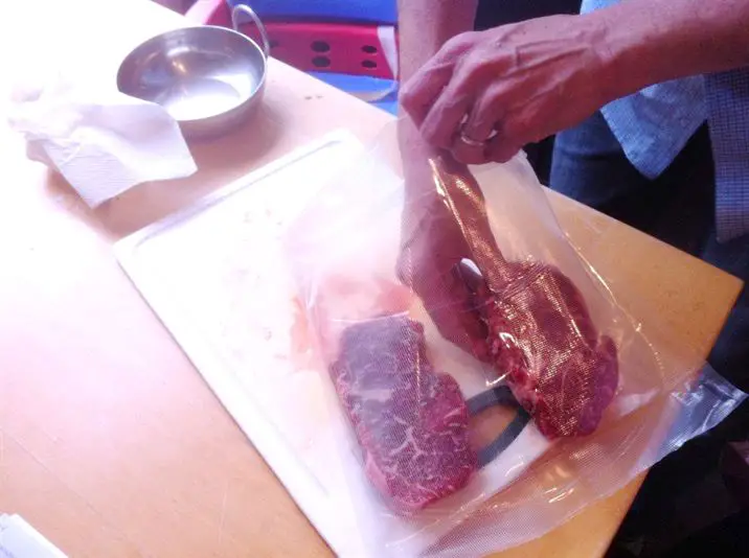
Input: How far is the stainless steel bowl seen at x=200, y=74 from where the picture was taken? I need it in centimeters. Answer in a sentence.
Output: The range from the camera to the stainless steel bowl seen at x=200, y=74 is 101.9 cm.
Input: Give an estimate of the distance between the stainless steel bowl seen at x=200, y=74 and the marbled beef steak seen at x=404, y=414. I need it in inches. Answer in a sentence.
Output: Taking depth into account, the stainless steel bowl seen at x=200, y=74 and the marbled beef steak seen at x=404, y=414 are 19.6 in apart.
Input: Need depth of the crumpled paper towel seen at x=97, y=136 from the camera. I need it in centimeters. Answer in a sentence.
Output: The camera sees the crumpled paper towel seen at x=97, y=136 at a depth of 90.0 cm.
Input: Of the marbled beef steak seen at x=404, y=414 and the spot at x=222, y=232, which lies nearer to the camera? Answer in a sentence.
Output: Comparing the marbled beef steak seen at x=404, y=414 with the spot at x=222, y=232, the nearer to the camera is the marbled beef steak seen at x=404, y=414.
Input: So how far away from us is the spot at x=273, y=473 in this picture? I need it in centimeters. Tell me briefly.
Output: The spot at x=273, y=473 sits 72.6 cm from the camera.
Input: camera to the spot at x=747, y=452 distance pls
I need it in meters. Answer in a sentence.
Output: From where the picture was taken, the spot at x=747, y=452 is about 0.986 m away.
